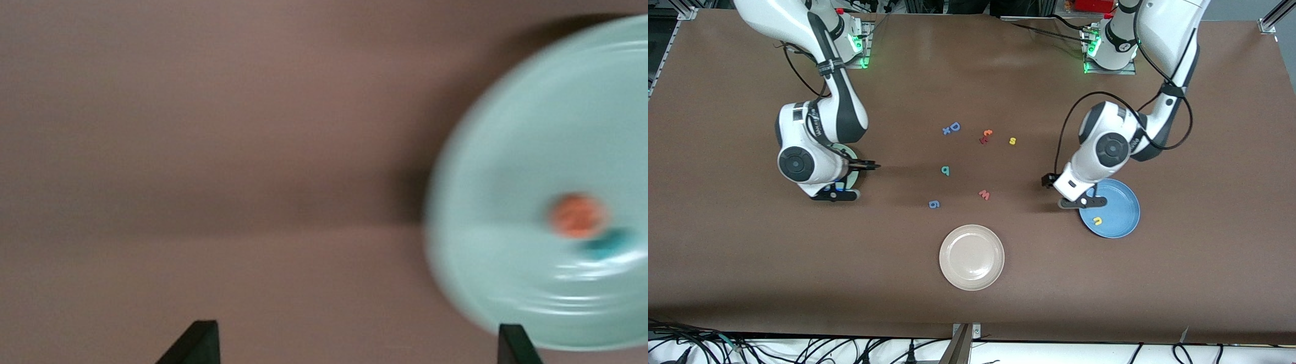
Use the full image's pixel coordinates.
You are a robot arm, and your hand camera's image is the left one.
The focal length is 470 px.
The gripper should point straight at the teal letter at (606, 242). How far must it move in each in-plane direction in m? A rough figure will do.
0.13 metres to the right and 0.00 metres up should do it.
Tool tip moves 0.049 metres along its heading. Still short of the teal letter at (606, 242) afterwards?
yes
